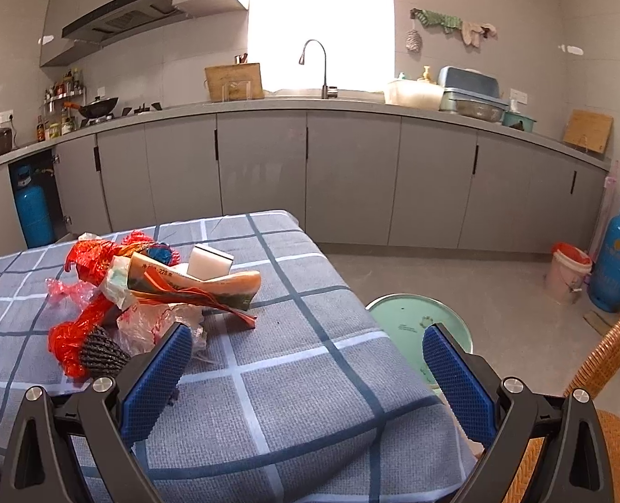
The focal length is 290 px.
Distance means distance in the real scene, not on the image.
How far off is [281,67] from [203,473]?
75.18 inches

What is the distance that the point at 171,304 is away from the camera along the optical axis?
25.6 cm

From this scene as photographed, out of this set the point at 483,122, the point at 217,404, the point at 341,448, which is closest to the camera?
the point at 341,448

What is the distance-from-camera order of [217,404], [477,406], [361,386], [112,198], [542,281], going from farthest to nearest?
[112,198]
[542,281]
[361,386]
[217,404]
[477,406]

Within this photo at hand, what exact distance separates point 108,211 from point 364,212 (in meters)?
1.525

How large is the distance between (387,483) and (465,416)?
20.9 centimetres

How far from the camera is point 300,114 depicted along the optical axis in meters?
1.167

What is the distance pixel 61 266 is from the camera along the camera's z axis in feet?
1.360

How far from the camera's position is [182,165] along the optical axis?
1.302 metres

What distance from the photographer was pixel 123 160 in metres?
1.293

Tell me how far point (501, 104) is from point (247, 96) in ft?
4.815

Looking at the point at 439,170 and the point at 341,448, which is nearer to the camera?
the point at 341,448

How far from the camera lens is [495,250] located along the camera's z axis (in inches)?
55.52

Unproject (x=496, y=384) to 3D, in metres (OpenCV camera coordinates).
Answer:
(0.058, 0.041, 0.068)

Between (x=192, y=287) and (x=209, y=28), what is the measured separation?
1.978 m

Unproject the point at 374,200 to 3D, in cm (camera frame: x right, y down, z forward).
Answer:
(31.0, -24.2, 133.6)

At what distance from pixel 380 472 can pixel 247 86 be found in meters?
1.786

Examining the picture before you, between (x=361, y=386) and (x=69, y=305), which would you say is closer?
(x=361, y=386)

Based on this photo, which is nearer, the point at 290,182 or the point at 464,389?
the point at 464,389

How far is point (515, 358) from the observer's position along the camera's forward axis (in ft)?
2.700

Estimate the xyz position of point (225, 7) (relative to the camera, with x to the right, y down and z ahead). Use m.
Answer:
(-0.532, -1.543, 1.251)

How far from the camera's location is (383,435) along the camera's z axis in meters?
0.218

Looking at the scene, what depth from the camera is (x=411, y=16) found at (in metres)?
1.279
